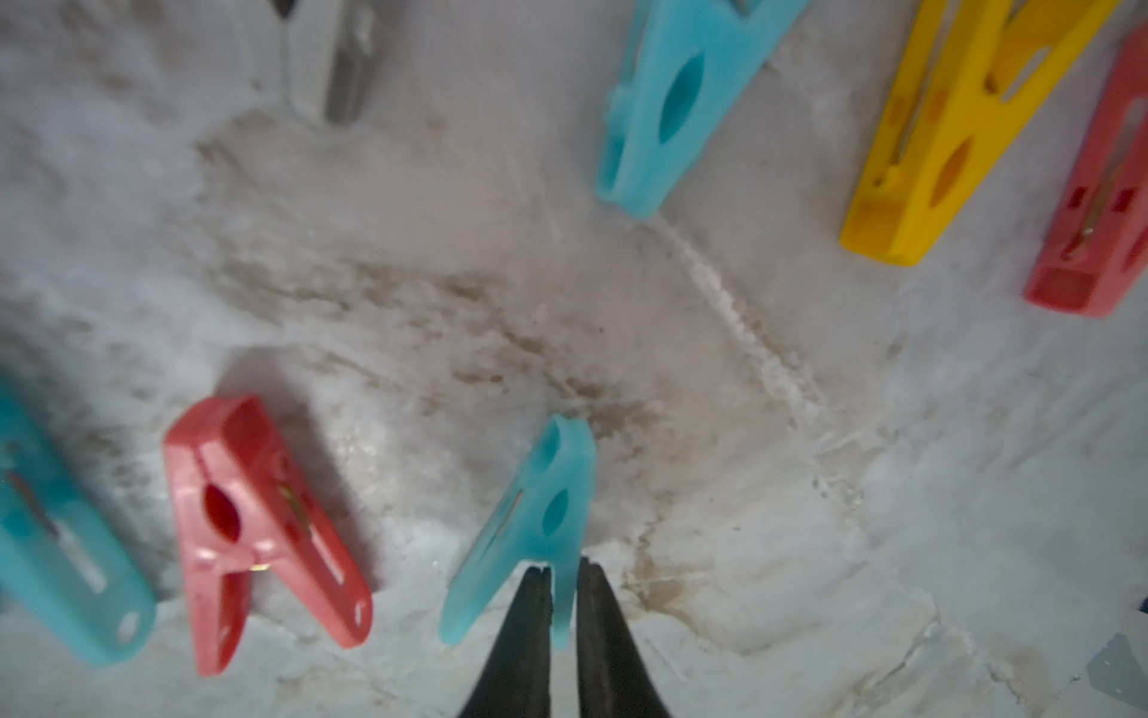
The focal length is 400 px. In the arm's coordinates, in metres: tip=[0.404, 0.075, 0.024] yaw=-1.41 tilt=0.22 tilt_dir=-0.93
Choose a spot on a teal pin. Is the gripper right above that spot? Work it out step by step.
Teal pin: at (546, 496)
Where the gripper would land: (562, 556)
Gap right in the picture ≈ -0.006 m
Gap up in the picture ≈ 0.027 m
Picture right, in the arm's axes = (cos(yaw), sin(yaw)) = (cos(-1.41), sin(-1.41)) = (0.160, -0.987)
Picture up, in the arm's axes = (-sin(yaw), cos(yaw)) = (0.987, 0.160)
Move = gap right * picture right + gap up * picture up = -0.006 * (0.160, -0.987) + 0.027 * (0.987, 0.160) = (0.026, 0.010) m
Target = tip + move = (0.404, 0.075) + (0.026, 0.010) = (0.430, 0.085) m
Length of the move = sqrt(0.026^2 + 0.010^2) = 0.028 m
Lined up (within 0.02 m)? 0.028 >= 0.02, so no
